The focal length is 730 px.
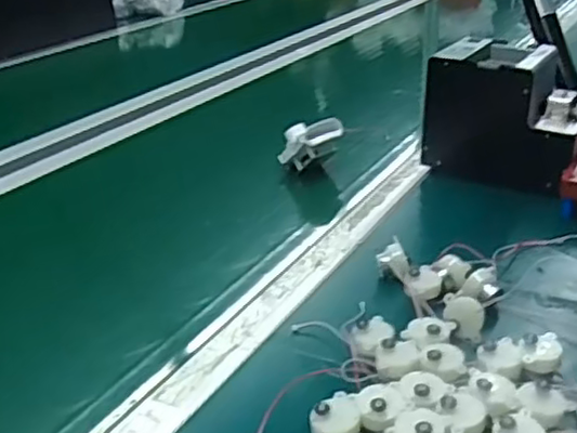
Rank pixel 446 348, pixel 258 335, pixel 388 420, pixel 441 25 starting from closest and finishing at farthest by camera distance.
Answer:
pixel 388 420
pixel 446 348
pixel 258 335
pixel 441 25

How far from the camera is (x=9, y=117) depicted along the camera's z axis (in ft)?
5.066

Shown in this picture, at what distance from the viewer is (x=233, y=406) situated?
1.725 ft

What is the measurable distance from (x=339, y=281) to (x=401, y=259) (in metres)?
0.070

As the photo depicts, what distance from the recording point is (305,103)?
287.6 centimetres

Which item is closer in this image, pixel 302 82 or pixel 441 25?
pixel 441 25

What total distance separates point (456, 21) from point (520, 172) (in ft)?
4.592

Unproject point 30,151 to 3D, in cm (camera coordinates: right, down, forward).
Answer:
(-36.1, -9.2, 103.8)

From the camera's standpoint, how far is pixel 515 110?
80.3 cm

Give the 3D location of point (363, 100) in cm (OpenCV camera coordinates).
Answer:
(30.3, -47.1, 293.7)

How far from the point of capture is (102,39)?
171.0cm

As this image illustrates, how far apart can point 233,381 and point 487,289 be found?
0.757 ft

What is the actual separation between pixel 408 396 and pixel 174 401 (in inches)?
6.72

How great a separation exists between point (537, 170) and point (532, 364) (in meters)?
0.350

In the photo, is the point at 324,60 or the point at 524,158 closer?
the point at 524,158

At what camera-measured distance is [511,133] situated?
81.5 centimetres

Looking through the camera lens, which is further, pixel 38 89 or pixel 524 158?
pixel 38 89

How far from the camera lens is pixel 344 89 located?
2.902m

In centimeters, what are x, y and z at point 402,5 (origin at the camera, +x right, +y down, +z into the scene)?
(30.5, -56.4, 193.9)

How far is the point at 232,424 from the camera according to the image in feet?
1.663

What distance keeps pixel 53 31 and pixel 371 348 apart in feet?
4.327

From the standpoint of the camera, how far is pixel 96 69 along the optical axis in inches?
67.65

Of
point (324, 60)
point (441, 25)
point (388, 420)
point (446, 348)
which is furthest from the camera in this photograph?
point (324, 60)
